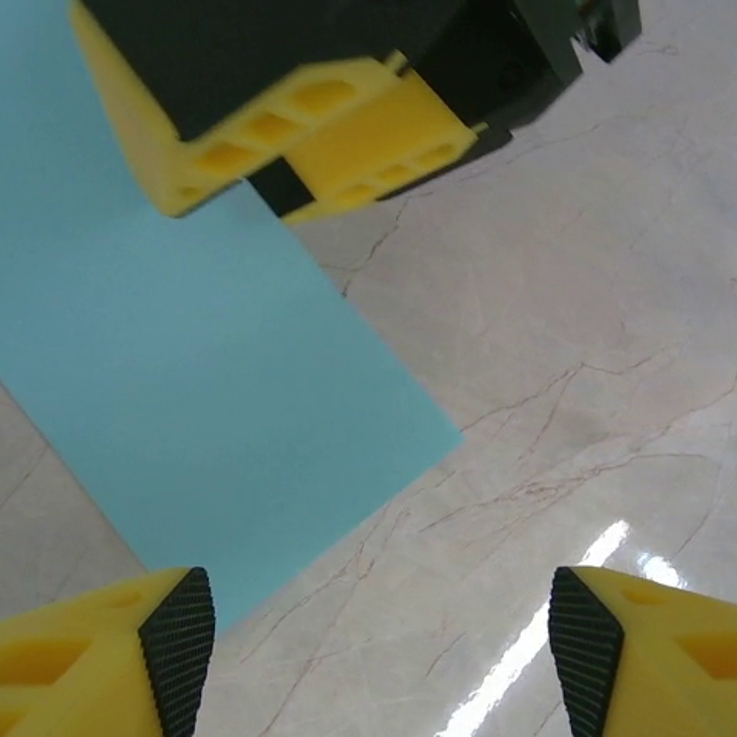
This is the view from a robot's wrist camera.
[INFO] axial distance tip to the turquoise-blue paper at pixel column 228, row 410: 96 millimetres
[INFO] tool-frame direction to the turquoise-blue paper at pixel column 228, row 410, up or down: down
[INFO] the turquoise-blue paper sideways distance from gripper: 46 millimetres left
